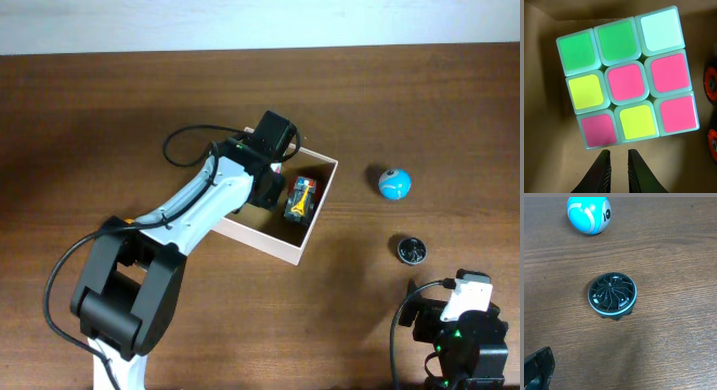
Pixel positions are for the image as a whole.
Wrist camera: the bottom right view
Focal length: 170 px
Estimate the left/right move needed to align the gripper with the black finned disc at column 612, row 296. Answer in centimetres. 2.6 to the left
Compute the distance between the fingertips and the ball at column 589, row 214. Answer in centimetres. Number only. 19.5
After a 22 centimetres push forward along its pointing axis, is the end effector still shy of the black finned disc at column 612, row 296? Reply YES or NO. NO.
